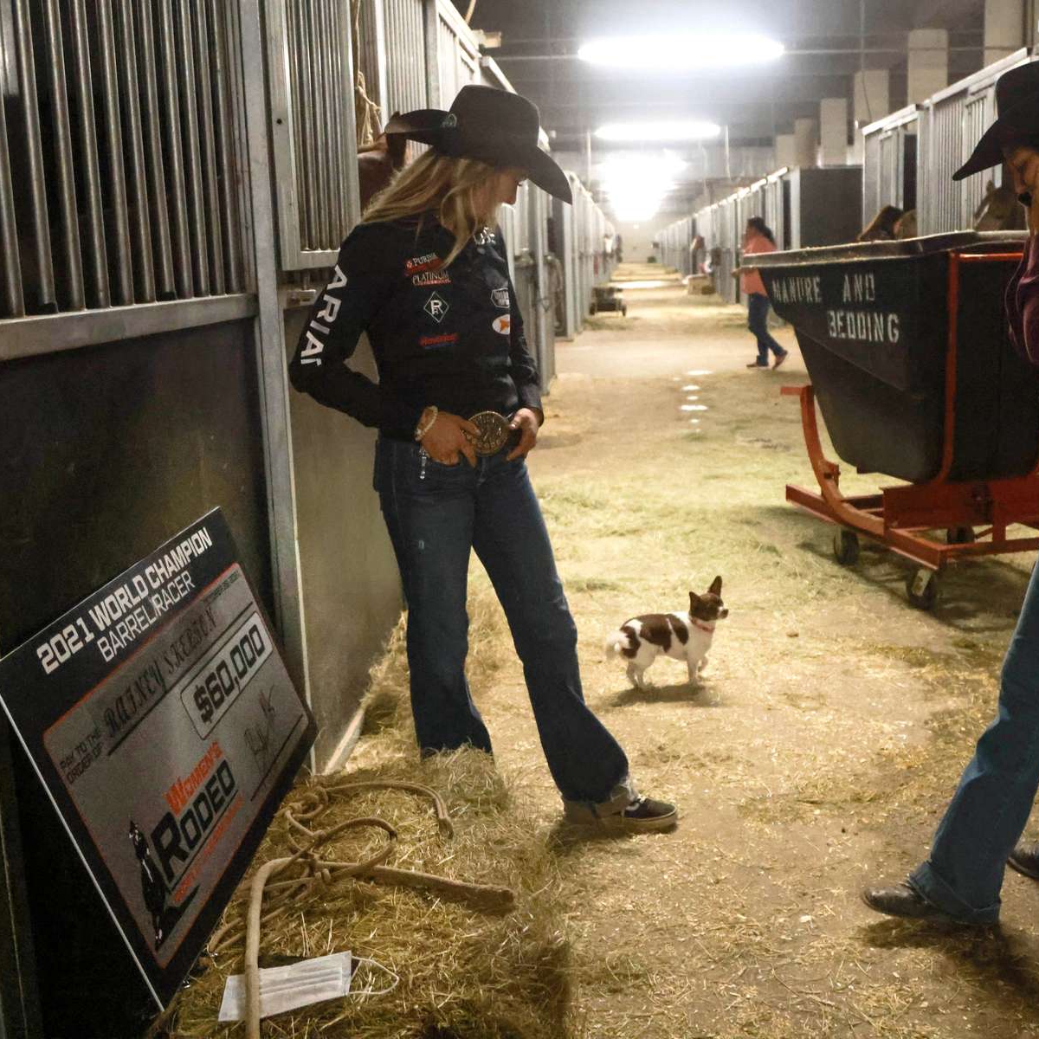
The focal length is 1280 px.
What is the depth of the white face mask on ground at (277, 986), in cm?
196.8
